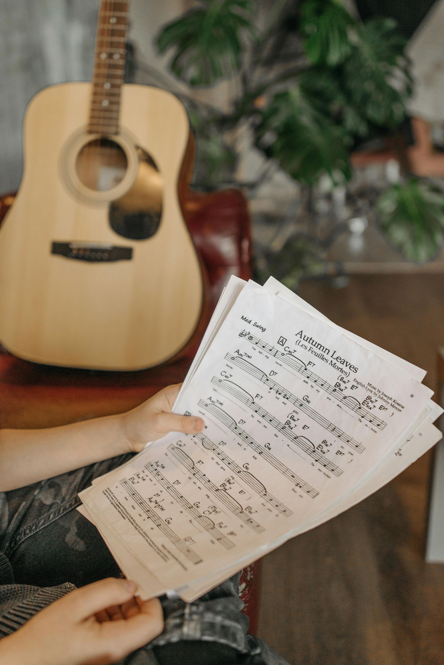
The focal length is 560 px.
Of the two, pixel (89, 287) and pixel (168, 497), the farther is pixel (89, 287).
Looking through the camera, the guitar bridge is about 1.117 metres away.
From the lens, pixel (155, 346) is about 1.100 metres away.
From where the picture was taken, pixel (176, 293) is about 1.106 metres away.
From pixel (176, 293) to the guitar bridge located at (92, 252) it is 0.187 metres.
